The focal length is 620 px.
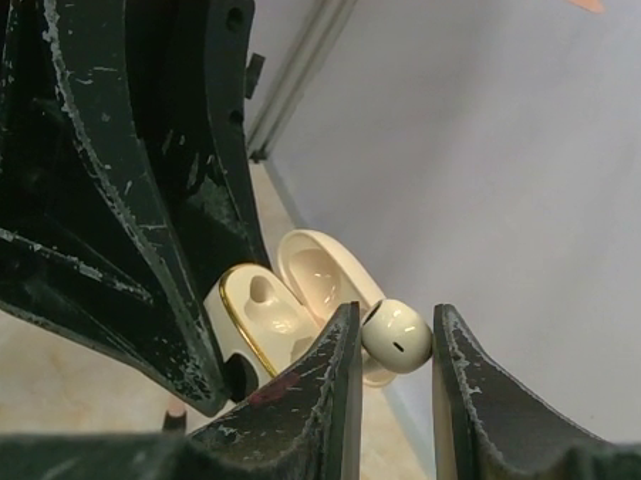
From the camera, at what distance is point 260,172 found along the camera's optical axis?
84.9 centimetres

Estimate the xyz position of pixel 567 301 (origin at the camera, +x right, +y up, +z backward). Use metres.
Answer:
(0.229, -0.058, -0.543)

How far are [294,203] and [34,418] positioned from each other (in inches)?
17.00

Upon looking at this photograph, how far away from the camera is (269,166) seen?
35.29 inches

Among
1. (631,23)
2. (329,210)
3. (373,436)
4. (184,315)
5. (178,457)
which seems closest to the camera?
(178,457)

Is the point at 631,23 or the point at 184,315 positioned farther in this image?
the point at 631,23

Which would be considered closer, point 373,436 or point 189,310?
point 373,436

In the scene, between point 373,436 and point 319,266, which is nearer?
point 373,436

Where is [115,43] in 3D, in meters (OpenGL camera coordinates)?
(-0.051, 0.050, -0.165)

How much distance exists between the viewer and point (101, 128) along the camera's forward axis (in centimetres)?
16.5

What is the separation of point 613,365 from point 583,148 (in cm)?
19.6

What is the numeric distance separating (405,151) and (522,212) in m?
0.171

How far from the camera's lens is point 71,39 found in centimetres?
15.7

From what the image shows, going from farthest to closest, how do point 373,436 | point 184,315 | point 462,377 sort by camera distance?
point 184,315
point 462,377
point 373,436

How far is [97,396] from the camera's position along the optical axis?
558mm

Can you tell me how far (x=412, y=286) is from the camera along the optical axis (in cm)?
70.1

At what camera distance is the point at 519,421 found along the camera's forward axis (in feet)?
0.260

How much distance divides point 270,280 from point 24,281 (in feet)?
0.236

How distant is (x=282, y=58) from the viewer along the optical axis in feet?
2.649

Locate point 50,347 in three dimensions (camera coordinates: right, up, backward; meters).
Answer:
(-0.229, -0.092, -0.570)

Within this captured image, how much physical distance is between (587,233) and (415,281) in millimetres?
224

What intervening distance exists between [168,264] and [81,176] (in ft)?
0.115

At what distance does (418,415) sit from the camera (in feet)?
0.277
